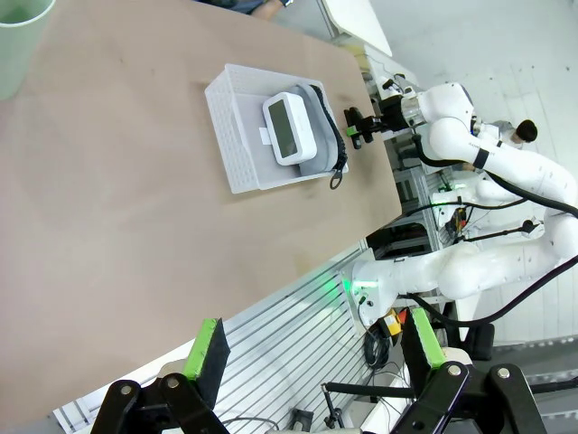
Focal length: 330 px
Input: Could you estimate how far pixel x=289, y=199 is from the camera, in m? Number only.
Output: 0.65
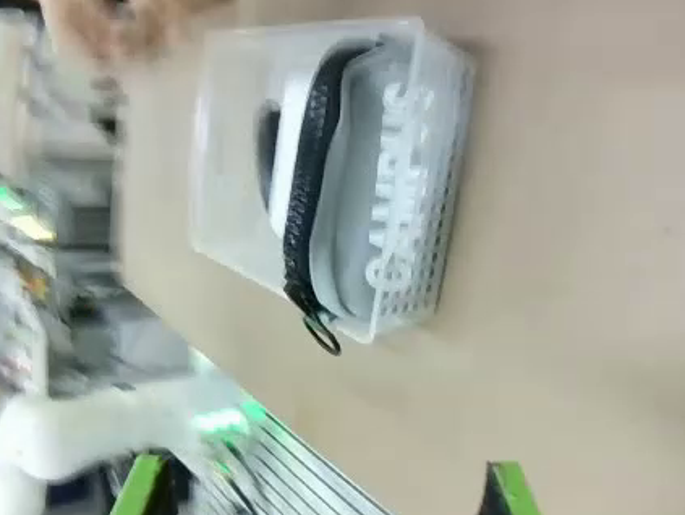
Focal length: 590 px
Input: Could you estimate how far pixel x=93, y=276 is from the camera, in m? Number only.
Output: 1.94
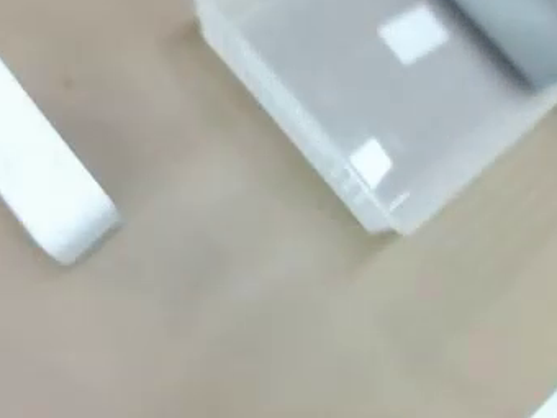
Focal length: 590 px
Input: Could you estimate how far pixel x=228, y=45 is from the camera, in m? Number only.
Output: 0.39
